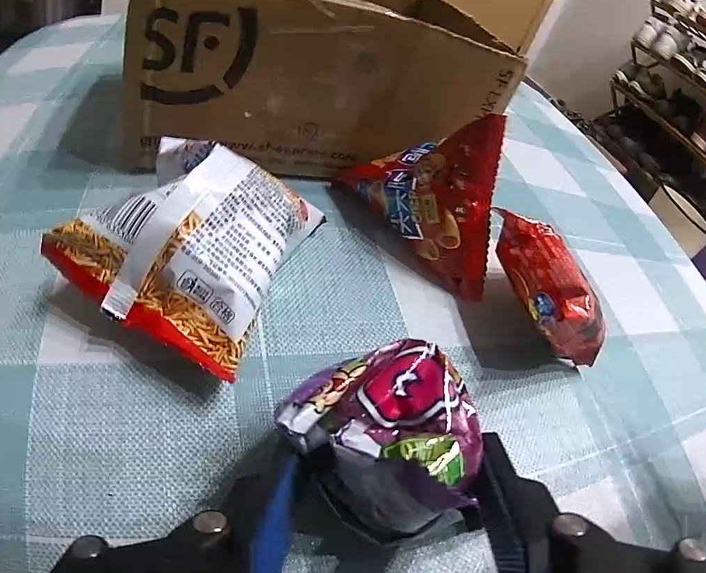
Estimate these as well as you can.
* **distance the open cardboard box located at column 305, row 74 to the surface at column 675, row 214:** 151 centimeters
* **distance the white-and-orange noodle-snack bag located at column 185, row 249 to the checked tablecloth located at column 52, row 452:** 10 centimeters
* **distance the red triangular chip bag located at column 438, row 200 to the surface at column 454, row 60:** 9 centimeters
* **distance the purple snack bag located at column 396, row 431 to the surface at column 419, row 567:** 9 centimeters
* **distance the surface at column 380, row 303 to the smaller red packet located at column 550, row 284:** 9 centimeters
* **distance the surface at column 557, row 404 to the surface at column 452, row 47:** 21 centimeters
